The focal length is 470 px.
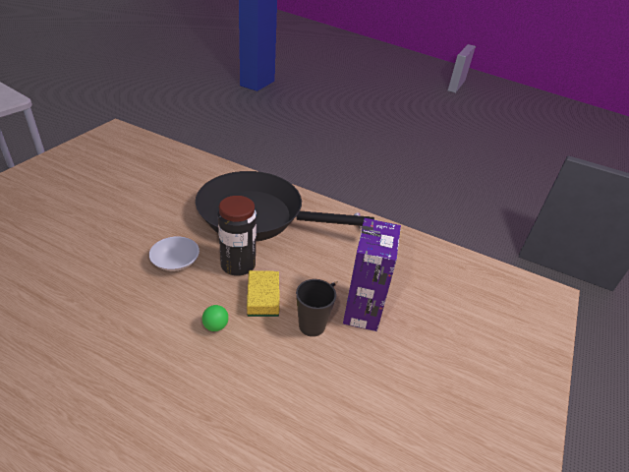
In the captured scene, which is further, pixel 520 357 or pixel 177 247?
pixel 177 247

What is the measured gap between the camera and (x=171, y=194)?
112.6 centimetres

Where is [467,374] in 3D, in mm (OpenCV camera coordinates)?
(263, 237, 803)

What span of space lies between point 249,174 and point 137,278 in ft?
1.26

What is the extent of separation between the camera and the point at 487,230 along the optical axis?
7.235 ft

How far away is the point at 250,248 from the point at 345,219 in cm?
22.9

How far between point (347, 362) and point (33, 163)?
3.076 feet

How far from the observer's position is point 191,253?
0.96 meters

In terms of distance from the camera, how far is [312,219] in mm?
1032

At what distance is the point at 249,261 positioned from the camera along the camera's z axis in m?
0.92

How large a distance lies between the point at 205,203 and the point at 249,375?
0.46 meters

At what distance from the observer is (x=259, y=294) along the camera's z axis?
0.86 meters

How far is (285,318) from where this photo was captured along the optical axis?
2.832 feet

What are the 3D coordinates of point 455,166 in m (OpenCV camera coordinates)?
(0.797, -0.392, 2.641)

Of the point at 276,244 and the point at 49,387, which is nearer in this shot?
the point at 49,387

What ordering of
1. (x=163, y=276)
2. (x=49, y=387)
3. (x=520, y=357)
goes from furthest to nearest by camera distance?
1. (x=163, y=276)
2. (x=520, y=357)
3. (x=49, y=387)

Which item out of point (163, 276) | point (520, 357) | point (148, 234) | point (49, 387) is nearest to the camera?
point (49, 387)

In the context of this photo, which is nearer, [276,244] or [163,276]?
[163,276]

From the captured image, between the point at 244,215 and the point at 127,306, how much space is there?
0.890ft

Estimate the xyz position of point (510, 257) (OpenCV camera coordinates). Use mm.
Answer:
(869, 94, 2069)

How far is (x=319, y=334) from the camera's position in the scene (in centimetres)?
83.9

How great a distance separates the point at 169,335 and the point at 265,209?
1.311ft

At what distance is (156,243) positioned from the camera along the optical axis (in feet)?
3.11
